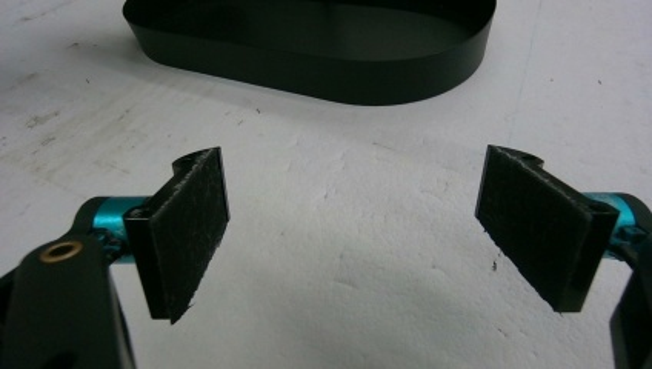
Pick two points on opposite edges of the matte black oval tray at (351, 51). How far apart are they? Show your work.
Physical size ~ 24.4 cm
Opposite edges: (146, 52), (483, 52)
Apparent size = 483 - 146 = 337 px
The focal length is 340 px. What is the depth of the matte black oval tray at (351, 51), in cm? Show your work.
Distance = focal length * physical size / apparent size = 340 * 24.4 / 337 = 24.6 cm
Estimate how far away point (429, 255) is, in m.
0.14
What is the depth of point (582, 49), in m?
0.22
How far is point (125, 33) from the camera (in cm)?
31.2
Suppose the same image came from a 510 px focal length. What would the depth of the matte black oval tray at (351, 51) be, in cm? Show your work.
Distance = focal length * physical size / apparent size = 510 * 24.4 / 337 = 36.9 cm
